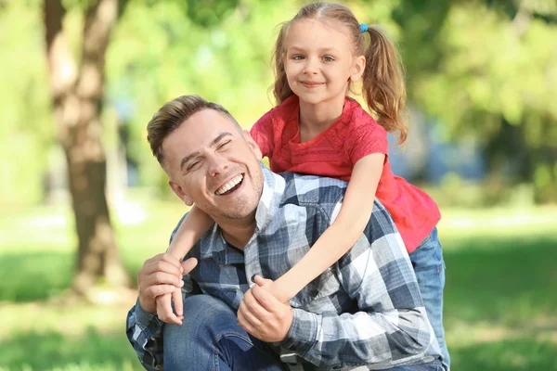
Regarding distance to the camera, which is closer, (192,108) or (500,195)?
(192,108)

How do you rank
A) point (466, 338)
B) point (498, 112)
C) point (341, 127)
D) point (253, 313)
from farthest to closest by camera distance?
1. point (498, 112)
2. point (466, 338)
3. point (341, 127)
4. point (253, 313)

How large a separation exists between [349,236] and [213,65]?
14715 millimetres

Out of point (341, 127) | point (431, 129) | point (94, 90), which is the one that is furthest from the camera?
point (431, 129)

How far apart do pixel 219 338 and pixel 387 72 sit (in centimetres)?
155

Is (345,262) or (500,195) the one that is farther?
(500,195)

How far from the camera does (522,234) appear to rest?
31.9 metres

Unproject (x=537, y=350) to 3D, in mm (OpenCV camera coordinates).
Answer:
(1836, 1170, 12937)

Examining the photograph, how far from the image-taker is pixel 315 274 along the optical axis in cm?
529

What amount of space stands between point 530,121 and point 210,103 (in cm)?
3602

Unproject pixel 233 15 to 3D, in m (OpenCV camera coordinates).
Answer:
(-0.48, -1.82, 19.42)

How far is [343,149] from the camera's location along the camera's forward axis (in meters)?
6.17

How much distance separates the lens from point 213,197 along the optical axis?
5551mm

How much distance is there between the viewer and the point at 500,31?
34875mm

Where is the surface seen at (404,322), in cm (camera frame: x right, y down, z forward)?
(37, 40, 530)

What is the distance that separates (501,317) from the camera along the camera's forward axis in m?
17.0

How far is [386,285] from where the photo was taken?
5.36m

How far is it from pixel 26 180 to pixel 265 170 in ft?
165

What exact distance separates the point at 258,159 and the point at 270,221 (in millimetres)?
235

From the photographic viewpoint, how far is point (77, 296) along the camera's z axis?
19906mm

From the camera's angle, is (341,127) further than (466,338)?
No

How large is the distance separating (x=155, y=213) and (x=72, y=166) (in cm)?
3480

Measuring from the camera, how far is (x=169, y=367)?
5570 mm
